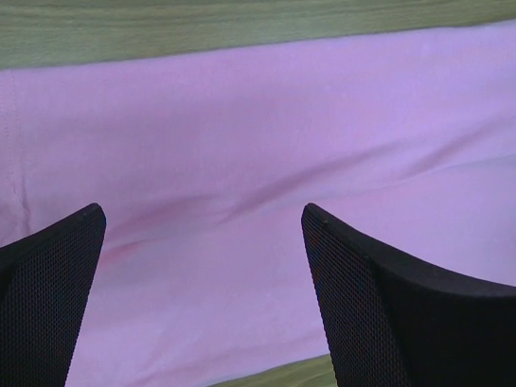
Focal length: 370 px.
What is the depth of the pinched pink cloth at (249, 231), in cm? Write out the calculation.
Real span ≈ 21.8 cm
Edge pixels: (232, 49), (263, 369)
Apparent span = sqrt((263 - 232)^2 + (369 - 49)^2) = 321 px
Distance from the camera = focal length * real span / apparent span = 370 * 21.8 / 321 = 25.1 cm
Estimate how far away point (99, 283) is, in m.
0.23
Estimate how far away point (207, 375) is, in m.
0.25
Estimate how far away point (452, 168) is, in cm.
27.0
